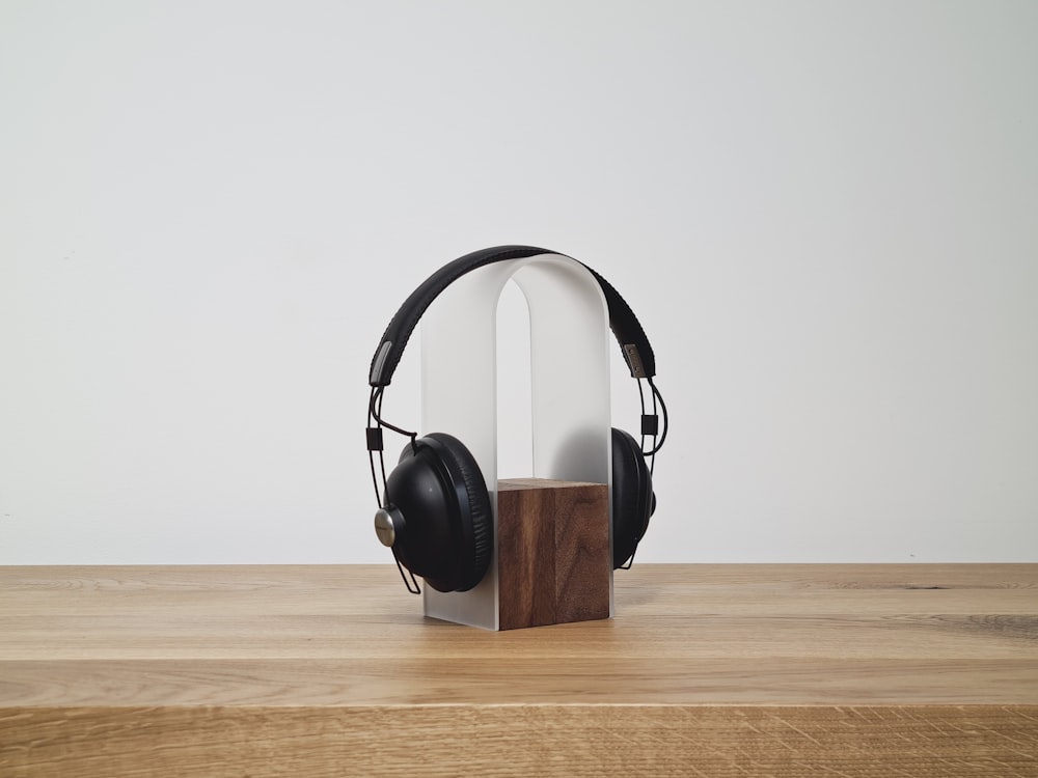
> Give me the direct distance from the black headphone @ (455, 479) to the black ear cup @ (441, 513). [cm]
2.4
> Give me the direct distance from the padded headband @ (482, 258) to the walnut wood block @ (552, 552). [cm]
19.1
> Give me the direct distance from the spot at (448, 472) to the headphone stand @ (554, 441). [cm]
12.2
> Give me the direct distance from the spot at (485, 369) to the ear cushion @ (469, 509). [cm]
9.2
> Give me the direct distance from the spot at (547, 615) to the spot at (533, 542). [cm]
5.0
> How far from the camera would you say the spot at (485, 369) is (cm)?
102.5
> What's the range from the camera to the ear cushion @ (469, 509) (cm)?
99.5
